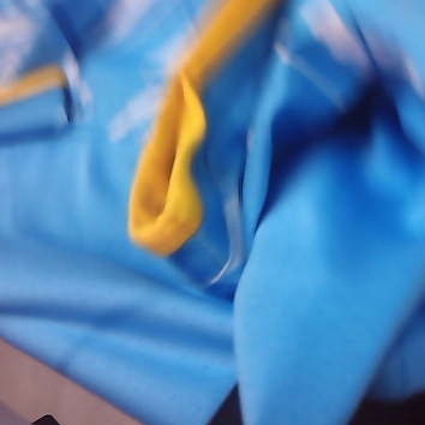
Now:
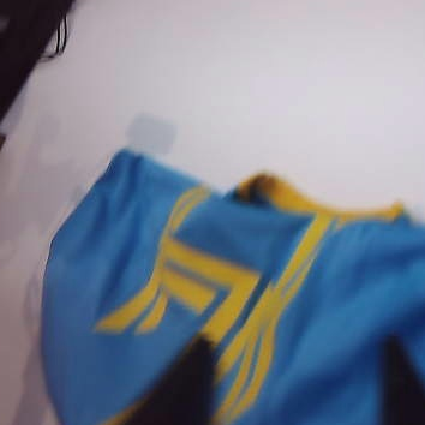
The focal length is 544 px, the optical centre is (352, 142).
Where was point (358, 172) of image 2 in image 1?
out of view
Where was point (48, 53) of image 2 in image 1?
out of view
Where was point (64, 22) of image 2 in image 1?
out of view
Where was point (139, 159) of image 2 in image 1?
out of view
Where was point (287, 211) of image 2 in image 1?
out of view
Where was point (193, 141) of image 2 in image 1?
out of view
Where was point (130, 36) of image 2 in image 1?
out of view
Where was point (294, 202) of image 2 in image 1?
out of view
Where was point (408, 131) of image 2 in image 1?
out of view
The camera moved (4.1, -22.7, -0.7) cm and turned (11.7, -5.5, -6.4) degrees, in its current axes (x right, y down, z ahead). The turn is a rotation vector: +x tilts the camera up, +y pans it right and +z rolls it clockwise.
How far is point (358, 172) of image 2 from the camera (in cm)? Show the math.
In image 1: out of view, so can't triangulate
Estimated depth ~ 33.9 cm
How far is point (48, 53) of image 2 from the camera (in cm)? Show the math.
In image 1: out of view, so can't triangulate
Estimated depth ~ 77.3 cm
